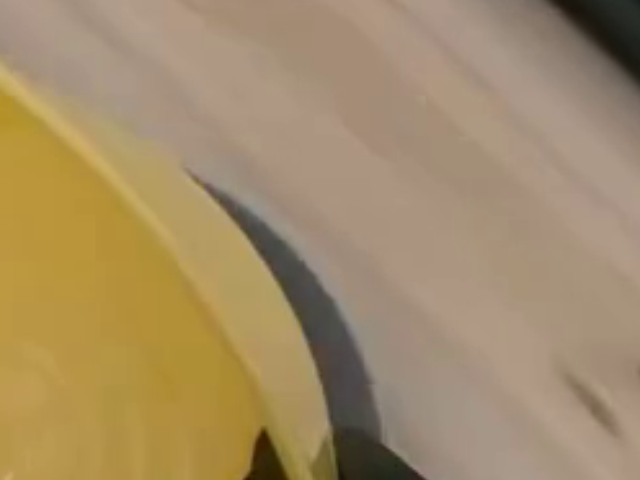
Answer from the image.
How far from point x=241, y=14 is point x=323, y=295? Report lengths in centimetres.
Best guess: 9.2 centimetres.
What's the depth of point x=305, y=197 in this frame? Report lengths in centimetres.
The depth is 26.4 centimetres.
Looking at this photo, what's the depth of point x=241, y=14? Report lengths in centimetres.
The depth is 27.0 centimetres.
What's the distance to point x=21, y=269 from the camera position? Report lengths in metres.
Looks like 0.133 metres.
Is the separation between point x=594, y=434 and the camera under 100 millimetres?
no
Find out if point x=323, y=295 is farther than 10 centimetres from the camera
yes
